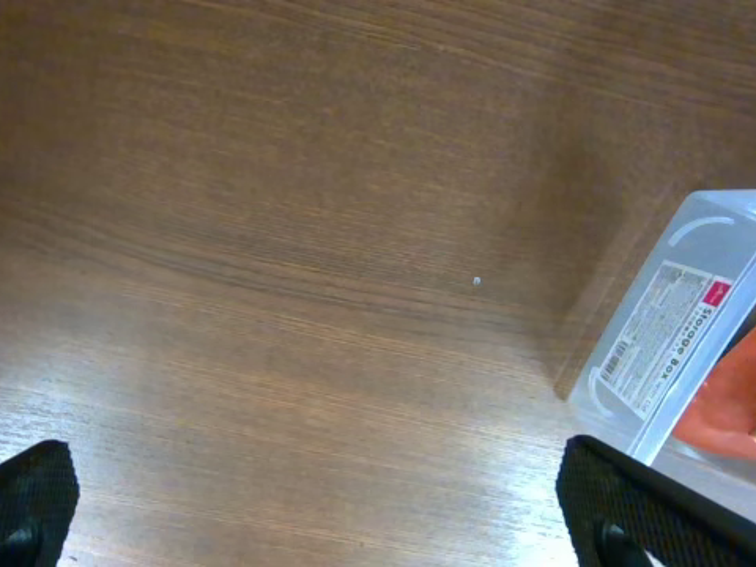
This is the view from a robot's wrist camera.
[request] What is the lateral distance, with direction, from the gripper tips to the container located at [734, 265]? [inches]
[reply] 7.9 inches to the right
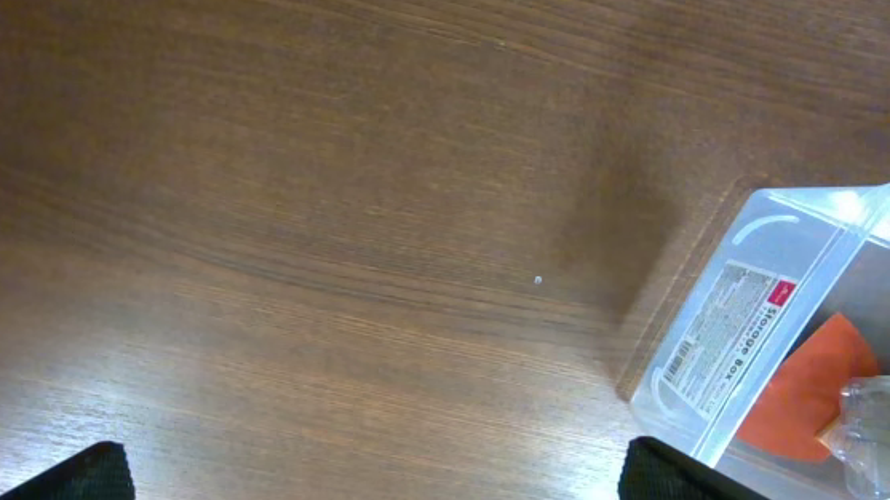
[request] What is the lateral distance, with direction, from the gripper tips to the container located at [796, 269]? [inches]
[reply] 7.8 inches to the right
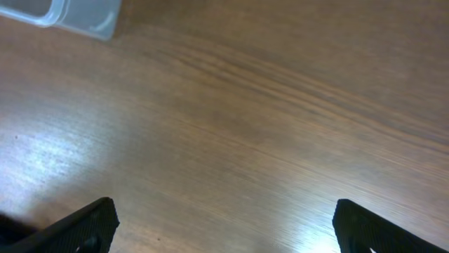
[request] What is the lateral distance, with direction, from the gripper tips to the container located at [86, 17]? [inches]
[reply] 5.8 inches to the left
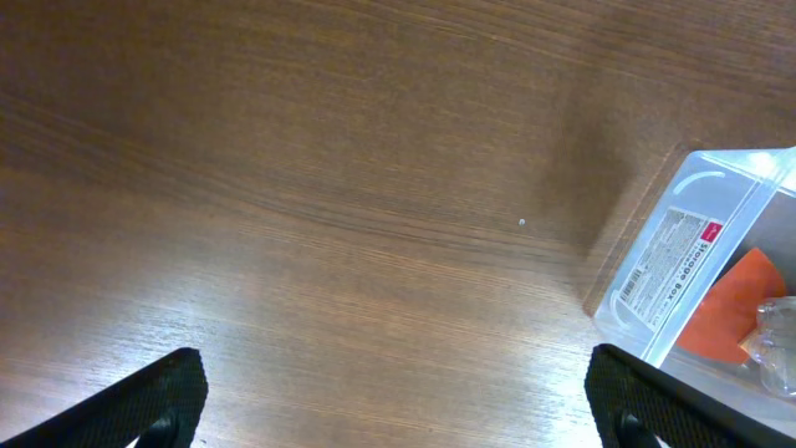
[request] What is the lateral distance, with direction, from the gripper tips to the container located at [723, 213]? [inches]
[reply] 7.8 inches to the right
